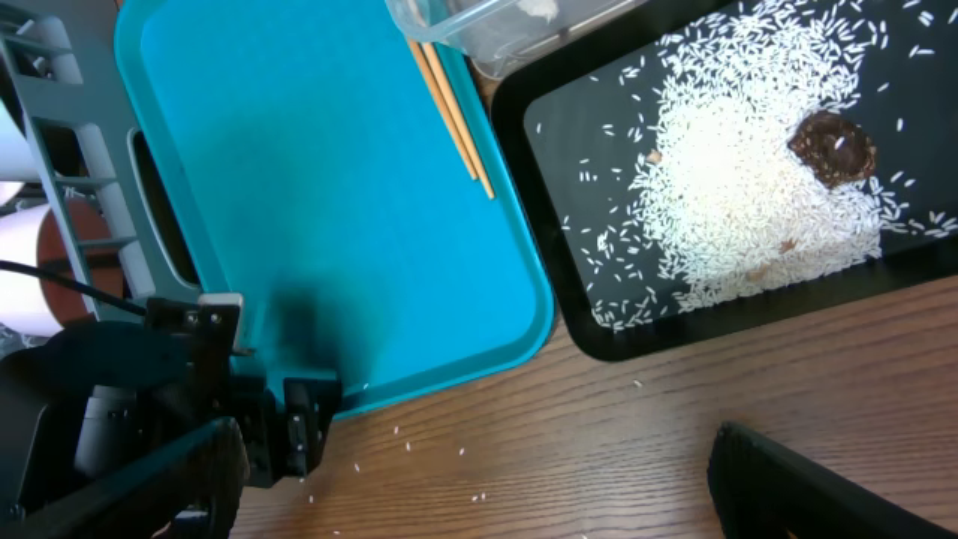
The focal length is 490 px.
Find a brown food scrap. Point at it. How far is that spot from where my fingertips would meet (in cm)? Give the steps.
Where the fingertips would meet: at (473, 446), depth ≈ 9.5 cm
Brown food scrap: at (833, 147), depth ≈ 25.6 cm
Ahead = object depth - fingertip depth = 25.6 - 9.5 = 16.1 cm
Right of the fingertips ≈ 19.1 cm
Down from the fingertips ≈ -9.9 cm
Straight-line distance = √(ahead² + right² + down²) = √(16.1² + 19.1² + (-9.9)²) = 26.9 cm
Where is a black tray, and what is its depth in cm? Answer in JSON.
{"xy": [919, 261], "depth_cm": 25.6}
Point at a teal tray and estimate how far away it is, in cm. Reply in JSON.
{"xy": [340, 222], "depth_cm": 39.5}
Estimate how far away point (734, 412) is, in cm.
30.8
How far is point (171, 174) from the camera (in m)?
0.441
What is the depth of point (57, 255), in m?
0.365
